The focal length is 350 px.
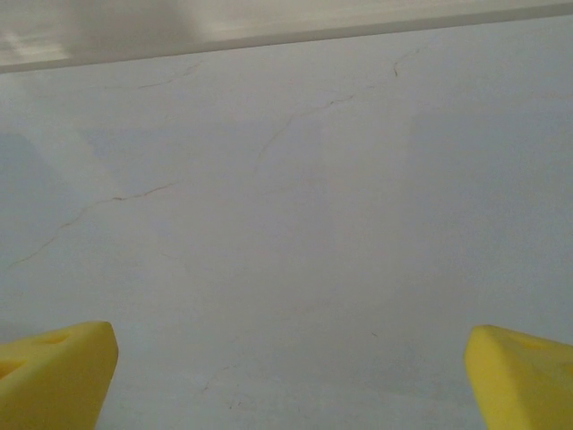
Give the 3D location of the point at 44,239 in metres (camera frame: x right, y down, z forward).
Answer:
(-0.173, 0.018, 0.251)

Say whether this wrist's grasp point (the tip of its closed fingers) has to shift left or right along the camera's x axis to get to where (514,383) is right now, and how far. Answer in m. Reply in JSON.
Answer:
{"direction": "right", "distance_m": 0.048}

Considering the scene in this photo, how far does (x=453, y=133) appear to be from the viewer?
0.804 ft

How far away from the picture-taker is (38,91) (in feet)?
1.380

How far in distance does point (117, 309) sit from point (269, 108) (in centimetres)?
19.9

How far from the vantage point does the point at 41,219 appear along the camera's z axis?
26.6cm

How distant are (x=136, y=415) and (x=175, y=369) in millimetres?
25

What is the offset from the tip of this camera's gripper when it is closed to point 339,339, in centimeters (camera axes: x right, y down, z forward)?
(2.5, 2.6, 7.4)

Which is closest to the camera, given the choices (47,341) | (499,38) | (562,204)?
(47,341)

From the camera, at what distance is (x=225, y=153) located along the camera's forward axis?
277 millimetres

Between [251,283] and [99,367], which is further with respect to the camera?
[251,283]

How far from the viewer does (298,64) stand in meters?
0.348

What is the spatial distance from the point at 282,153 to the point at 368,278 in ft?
0.395

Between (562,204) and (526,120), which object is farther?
(526,120)

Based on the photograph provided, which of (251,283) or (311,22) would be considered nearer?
(251,283)

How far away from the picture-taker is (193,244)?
22.3 cm

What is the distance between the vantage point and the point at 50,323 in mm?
203

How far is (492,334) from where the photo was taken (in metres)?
0.083

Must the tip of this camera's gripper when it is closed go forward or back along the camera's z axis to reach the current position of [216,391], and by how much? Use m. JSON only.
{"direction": "forward", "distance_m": 0.069}

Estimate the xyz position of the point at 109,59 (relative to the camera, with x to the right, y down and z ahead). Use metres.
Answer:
(-0.239, -0.212, 0.475)

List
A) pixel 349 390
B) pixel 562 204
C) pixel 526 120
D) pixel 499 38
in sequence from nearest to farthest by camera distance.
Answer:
pixel 349 390 → pixel 562 204 → pixel 526 120 → pixel 499 38

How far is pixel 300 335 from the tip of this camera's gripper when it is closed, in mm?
83

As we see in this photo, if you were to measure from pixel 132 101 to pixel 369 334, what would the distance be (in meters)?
0.327

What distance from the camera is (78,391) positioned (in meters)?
0.080

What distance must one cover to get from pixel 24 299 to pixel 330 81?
0.938ft

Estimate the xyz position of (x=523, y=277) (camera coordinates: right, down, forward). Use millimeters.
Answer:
(117, 31, 171)

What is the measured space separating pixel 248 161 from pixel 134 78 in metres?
0.224
